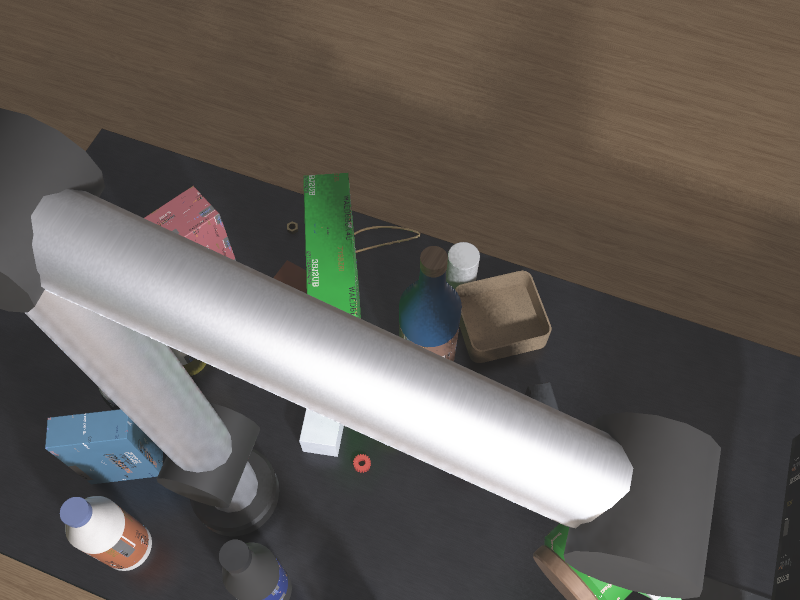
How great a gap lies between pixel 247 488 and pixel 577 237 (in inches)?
57.12

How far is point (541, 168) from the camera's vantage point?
231.1 cm

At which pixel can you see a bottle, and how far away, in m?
[431, 307], 0.934 m

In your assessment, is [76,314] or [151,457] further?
[151,457]

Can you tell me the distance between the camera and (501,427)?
48.4 cm

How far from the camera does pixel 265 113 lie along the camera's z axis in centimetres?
240.4

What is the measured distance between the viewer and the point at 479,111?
7.900 ft

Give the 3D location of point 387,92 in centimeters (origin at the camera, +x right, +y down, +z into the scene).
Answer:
(-3.8, -62.6, 244.2)

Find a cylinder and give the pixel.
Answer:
(462,264)

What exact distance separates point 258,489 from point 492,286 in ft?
1.438

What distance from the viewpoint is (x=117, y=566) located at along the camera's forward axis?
3.234 feet

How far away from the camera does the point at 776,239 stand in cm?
220.1

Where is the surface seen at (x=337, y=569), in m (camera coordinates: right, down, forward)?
(-0.078, 0.338, 1.015)

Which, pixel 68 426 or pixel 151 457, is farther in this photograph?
pixel 151 457

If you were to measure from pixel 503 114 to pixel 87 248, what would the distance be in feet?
6.776

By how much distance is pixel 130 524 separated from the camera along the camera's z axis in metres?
0.949

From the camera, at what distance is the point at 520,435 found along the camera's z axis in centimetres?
48.6

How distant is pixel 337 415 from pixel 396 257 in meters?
0.749

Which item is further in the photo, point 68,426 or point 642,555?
point 68,426
